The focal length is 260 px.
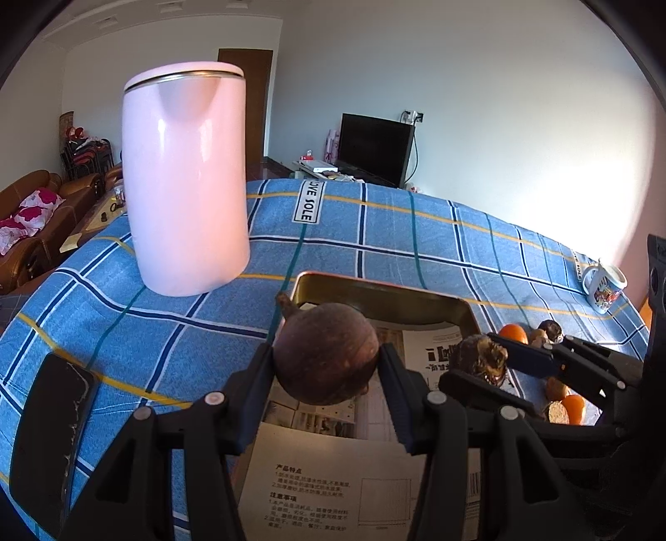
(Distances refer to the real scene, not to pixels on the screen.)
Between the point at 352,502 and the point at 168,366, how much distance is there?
15.8 centimetres

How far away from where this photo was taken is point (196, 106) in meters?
0.14

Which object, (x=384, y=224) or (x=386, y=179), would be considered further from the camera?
(x=386, y=179)

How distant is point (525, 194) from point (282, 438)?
1453 mm

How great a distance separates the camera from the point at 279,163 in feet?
11.84

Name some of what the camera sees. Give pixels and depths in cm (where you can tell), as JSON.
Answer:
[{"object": "black phone", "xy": [46, 420]}, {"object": "blue checked cloth", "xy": [375, 225], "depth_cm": 34.8}, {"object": "mug", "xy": [604, 287]}, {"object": "open gold tin", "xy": [375, 287], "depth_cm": 20.7}, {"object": "round dark brown fruit", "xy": [326, 354], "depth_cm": 9.5}, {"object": "tall pink kettle", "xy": [185, 175], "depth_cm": 17.1}]

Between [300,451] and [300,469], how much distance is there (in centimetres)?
1.2

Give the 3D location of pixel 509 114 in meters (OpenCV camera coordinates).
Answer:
(0.967, -0.899, 0.845)

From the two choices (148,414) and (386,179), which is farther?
(386,179)

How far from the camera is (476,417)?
0.07m

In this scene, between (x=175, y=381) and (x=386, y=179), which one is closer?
(x=175, y=381)

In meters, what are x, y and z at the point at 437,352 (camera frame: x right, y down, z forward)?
(0.098, 0.059, 0.203)

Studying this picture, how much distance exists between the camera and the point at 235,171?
0.21m

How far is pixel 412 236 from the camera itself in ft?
1.14

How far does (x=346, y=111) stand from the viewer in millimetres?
1975

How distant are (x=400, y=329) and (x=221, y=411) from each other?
0.19 m

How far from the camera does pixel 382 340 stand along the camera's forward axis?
21.3 centimetres

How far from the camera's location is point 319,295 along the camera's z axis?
0.723 feet
